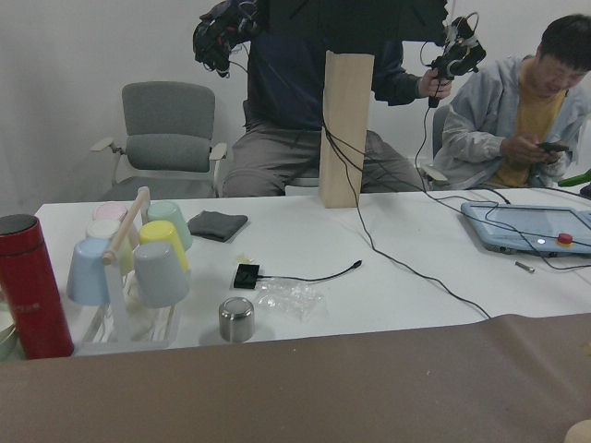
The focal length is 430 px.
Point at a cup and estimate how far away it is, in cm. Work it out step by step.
Pixel: (162, 281)
Edge pixels: (154, 241), (167, 306)
Apparent span = √((167 - 154)² + (306 - 241)²) = 66 px
Real span ≈ 9.9 cm
Distance from the camera = focal length · real span / apparent span = 430 · 9.9 / 66 = 64.5 cm
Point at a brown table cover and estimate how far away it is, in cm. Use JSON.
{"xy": [508, 377], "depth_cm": 50.9}
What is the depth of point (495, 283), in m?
0.874
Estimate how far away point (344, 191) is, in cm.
115.1
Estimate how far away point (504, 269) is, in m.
0.921
